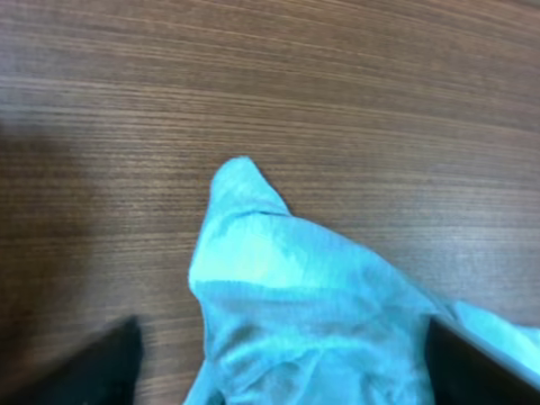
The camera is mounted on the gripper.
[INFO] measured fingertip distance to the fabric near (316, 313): 8.8 cm
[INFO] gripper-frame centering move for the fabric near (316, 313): 1.6 cm to the right and 5.5 cm down
